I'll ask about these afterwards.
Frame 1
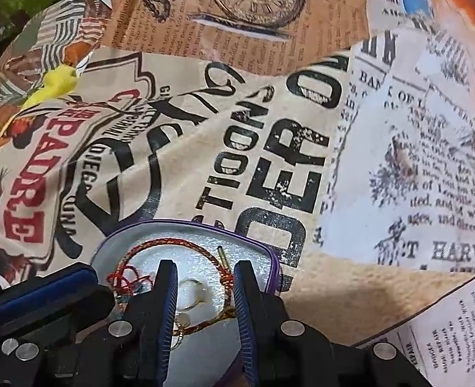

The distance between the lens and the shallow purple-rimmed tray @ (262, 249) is 14.1 cm.
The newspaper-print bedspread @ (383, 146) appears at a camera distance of 18.5 cm.
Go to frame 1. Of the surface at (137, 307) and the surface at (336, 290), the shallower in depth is the surface at (137, 307).
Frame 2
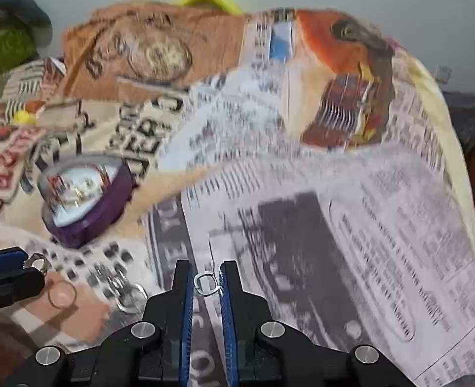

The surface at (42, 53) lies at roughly 142.1 cm from the camera.
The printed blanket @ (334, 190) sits 26.1 cm from the camera.
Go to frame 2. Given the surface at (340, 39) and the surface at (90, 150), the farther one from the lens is the surface at (340, 39).
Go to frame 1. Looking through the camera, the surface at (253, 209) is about 17.8 cm away.
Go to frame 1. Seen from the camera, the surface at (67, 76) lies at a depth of 37.1 cm.
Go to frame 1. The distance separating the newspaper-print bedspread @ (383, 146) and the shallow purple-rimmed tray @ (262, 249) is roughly 11.2 cm.
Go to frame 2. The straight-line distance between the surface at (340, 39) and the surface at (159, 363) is 63.8 cm.
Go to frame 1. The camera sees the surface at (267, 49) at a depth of 32.7 cm.
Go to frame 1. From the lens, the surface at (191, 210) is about 18.7 cm away.
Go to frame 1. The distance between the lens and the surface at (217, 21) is 32.1 cm.
